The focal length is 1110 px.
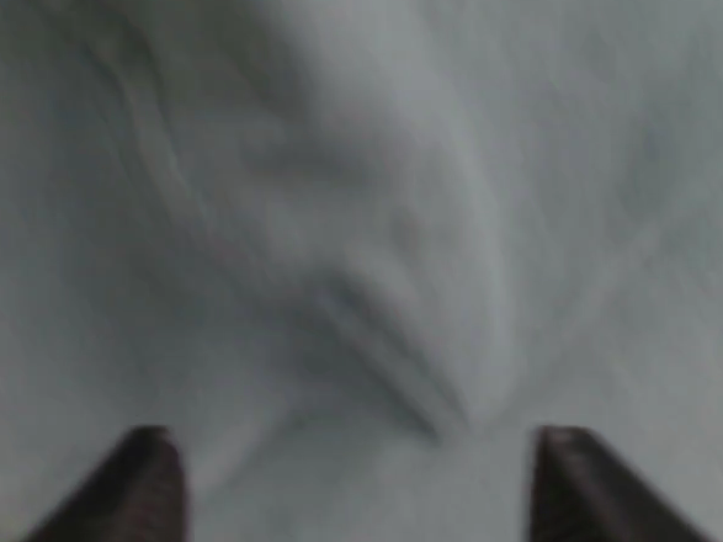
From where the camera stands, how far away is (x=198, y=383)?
0.453 feet

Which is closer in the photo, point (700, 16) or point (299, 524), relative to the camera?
point (700, 16)

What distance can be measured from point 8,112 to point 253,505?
0.06 m

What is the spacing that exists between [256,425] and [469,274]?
34 mm

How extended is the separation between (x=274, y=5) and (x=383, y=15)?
1.2 centimetres

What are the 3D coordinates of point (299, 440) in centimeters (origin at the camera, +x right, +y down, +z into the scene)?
(-0.8, 2.2, 14.3)

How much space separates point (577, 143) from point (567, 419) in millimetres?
38

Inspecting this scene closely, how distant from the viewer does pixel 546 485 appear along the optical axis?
0.361 ft

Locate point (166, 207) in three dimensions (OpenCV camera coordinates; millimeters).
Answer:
(-22, -7, 126)

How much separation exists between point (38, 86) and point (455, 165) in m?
0.05

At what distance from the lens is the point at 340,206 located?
0.12 meters

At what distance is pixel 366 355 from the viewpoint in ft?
0.44

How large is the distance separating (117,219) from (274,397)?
0.03m

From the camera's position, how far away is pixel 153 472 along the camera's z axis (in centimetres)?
10.2

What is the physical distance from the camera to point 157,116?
120mm

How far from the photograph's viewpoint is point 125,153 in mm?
123

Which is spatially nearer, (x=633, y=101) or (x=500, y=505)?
(x=633, y=101)

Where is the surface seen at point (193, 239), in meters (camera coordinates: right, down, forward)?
(-0.019, -0.004, 0.127)

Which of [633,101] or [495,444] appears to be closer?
[633,101]

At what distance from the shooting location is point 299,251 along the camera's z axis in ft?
0.41

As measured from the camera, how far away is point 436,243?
0.425 ft
